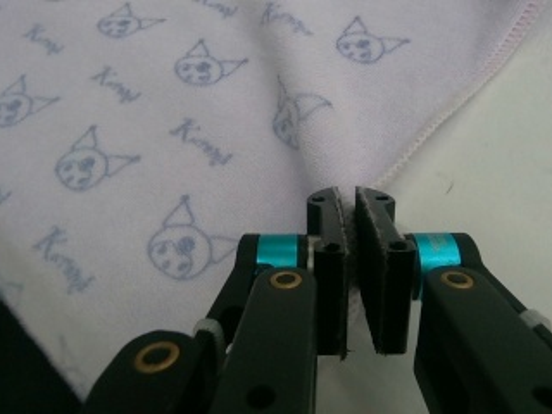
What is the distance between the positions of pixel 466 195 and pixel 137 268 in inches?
4.10

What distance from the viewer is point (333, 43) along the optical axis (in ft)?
0.520

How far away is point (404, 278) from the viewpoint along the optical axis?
72 millimetres

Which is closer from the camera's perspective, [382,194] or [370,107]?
[382,194]

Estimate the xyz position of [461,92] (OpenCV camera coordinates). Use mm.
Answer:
(69, -43, 134)

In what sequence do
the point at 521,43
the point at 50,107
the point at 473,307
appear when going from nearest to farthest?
the point at 473,307 → the point at 521,43 → the point at 50,107

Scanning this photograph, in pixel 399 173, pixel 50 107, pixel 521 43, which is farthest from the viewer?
pixel 50 107

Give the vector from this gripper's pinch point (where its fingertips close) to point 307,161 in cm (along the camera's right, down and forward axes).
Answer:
(-0.8, -2.1, 0.8)

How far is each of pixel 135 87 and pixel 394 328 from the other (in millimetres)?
145

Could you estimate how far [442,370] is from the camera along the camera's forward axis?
0.060 m

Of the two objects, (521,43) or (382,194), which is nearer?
(382,194)

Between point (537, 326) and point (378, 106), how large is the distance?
9.2 centimetres

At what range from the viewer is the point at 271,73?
0.506 feet

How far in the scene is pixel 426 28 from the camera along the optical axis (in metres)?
0.153

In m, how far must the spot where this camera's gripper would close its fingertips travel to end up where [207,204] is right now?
0.041

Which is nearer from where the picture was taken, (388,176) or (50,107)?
(388,176)

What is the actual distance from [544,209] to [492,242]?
20mm

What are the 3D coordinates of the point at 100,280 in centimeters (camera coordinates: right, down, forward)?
(-5.3, 2.2, 11.8)

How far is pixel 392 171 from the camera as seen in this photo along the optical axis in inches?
4.53

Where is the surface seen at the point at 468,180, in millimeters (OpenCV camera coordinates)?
(62, -9, 116)

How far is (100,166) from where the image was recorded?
5.52 inches

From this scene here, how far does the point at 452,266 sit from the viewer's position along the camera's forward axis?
7.0 centimetres

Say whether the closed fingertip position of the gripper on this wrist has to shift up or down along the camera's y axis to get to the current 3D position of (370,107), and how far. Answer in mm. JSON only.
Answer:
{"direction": "up", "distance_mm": 42}

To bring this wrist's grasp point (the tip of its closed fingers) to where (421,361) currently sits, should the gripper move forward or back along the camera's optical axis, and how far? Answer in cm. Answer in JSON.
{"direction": "back", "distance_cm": 4.3}

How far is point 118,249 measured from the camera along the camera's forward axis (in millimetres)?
125

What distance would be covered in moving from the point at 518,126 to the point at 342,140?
6.2 centimetres

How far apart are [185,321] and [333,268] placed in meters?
0.044
